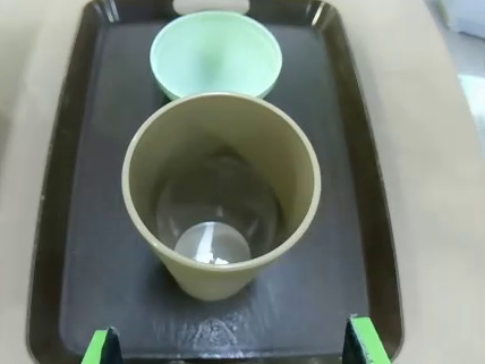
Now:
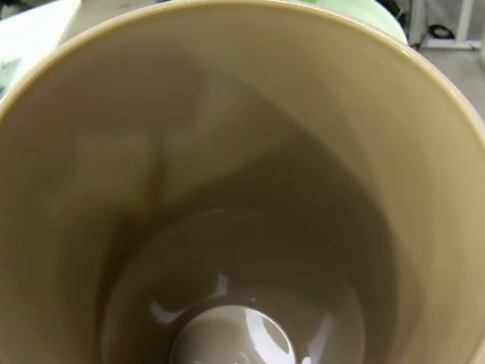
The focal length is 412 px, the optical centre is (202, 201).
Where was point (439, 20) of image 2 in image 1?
out of view
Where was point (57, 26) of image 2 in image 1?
out of view
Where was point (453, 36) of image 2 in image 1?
out of view
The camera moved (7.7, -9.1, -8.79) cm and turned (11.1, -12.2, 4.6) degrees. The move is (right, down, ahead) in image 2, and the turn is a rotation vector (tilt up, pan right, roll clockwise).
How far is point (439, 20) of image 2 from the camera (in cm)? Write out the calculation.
In image 1: out of view, so can't triangulate
Depth ≈ 198.4 cm
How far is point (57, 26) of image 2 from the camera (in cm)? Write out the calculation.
In image 1: out of view, so can't triangulate
Depth ≈ 100.3 cm
